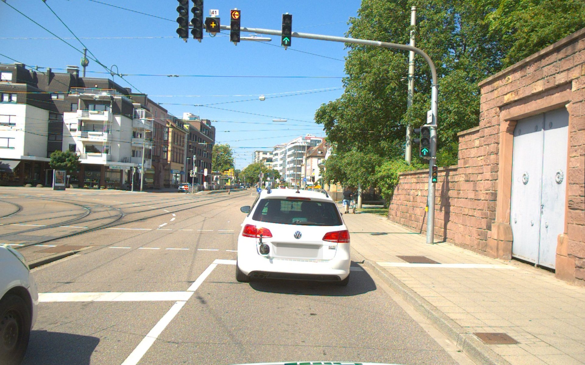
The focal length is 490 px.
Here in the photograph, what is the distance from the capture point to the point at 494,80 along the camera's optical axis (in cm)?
1136

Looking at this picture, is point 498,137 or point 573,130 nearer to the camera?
point 573,130

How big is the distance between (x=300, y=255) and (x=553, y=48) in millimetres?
5922

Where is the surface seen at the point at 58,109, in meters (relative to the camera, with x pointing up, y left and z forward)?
(9.39, 33.43, 69.03)

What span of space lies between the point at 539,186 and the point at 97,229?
1250 centimetres

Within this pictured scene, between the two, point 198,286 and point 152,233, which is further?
point 152,233

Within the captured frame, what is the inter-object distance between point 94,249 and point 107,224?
7.03 metres

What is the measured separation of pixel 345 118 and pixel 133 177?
50.0 m

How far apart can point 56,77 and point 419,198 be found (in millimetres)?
66495

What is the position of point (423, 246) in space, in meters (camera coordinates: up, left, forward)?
(-1.69, -3.36, 13.04)

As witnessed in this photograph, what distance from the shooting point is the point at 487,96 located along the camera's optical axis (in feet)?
38.0

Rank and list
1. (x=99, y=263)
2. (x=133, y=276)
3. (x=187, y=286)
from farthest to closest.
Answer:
1. (x=99, y=263)
2. (x=133, y=276)
3. (x=187, y=286)

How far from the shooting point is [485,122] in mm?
11676

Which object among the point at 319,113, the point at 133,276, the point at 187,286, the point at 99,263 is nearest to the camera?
the point at 187,286

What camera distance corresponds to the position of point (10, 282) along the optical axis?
12.3ft

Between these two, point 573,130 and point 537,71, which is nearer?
point 573,130

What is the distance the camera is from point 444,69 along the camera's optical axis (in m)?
24.6

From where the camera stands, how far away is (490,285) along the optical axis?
7494mm

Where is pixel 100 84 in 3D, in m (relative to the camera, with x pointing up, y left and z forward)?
(13.37, 28.96, 72.20)

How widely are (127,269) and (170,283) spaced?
1616 mm

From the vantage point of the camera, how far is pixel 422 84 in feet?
85.7

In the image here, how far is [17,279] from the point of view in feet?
12.6

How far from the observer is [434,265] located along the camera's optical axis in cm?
949
